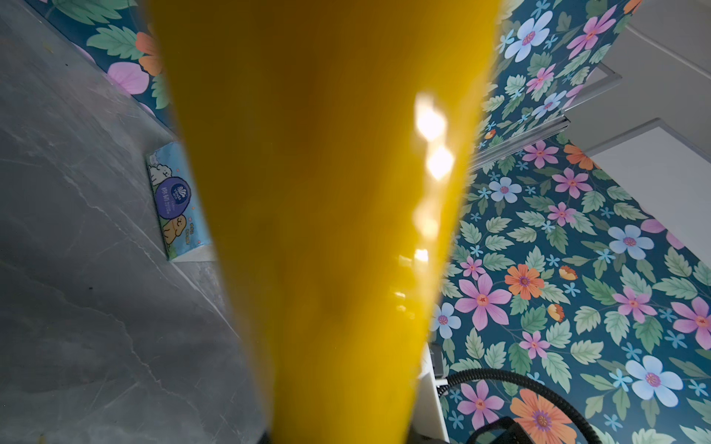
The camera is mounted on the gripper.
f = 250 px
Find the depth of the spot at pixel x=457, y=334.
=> 66.3 cm
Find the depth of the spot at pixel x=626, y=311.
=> 58.4 cm
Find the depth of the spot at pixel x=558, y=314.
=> 61.7 cm
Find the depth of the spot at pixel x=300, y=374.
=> 6.2 cm
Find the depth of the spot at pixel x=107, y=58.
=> 33.1 cm
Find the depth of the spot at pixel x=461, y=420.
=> 59.7 cm
